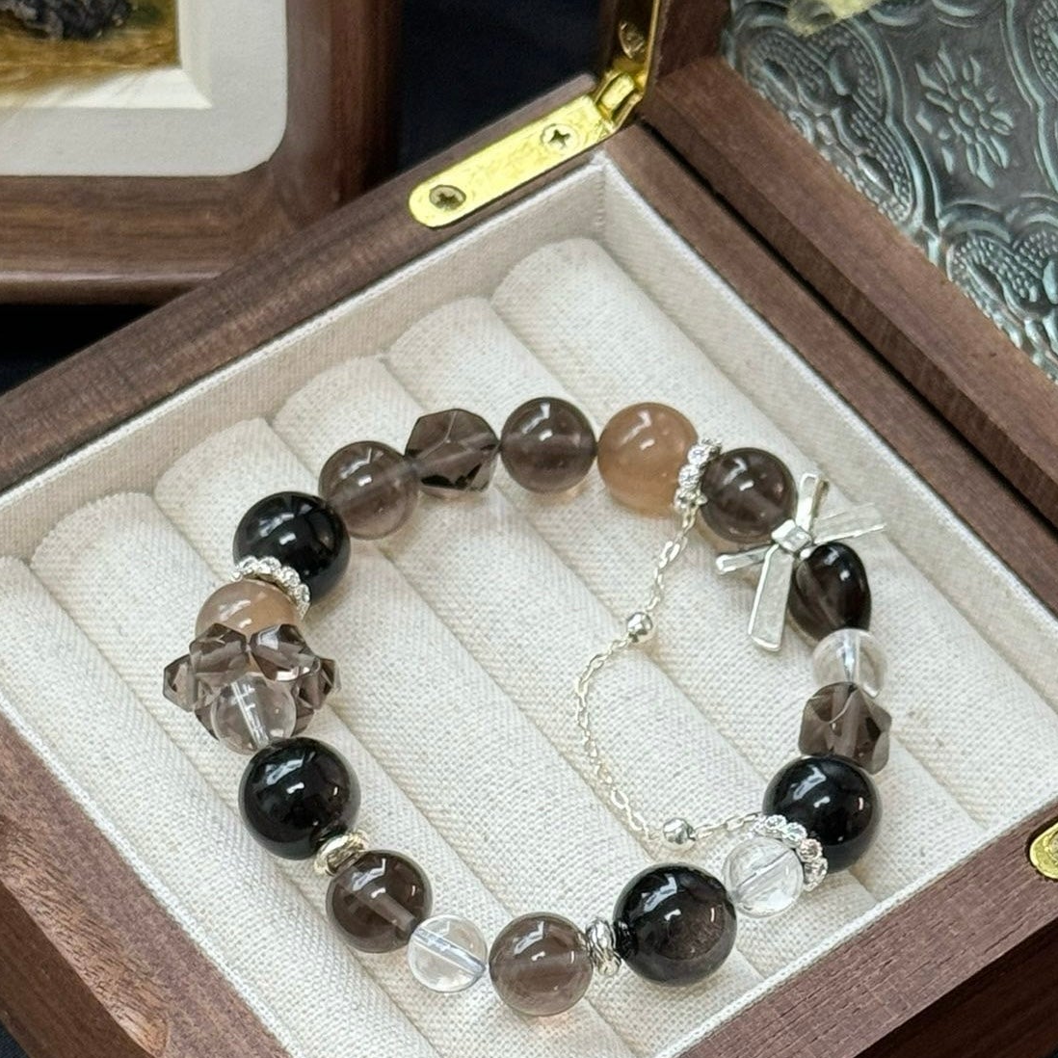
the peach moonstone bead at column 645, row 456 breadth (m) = 0.011
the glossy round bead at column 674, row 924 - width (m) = 0.011
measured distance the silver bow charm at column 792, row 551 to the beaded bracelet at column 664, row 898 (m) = 0.041
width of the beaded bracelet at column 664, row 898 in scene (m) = 0.070
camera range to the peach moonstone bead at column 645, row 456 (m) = 0.370
